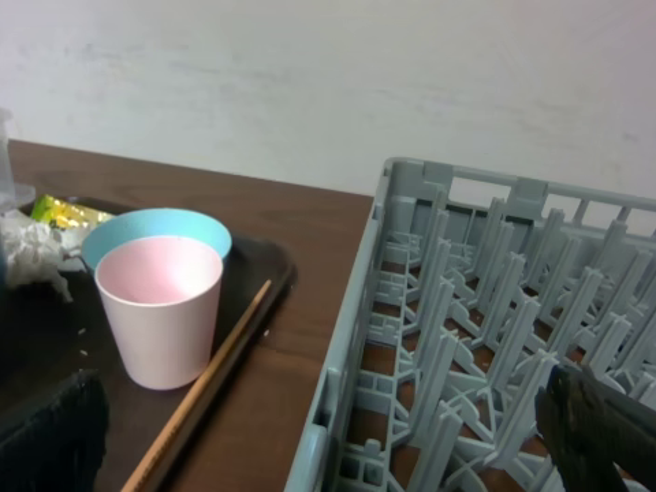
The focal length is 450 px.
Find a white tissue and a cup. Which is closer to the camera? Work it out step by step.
White tissue: at (41, 248), depth ≈ 37.1 cm
Cup: at (160, 272), depth ≈ 30.4 cm
Compare the depths: 30.4 < 37.1
Closer: cup
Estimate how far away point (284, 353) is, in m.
0.337
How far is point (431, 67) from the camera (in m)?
0.532
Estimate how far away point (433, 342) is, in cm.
29.8
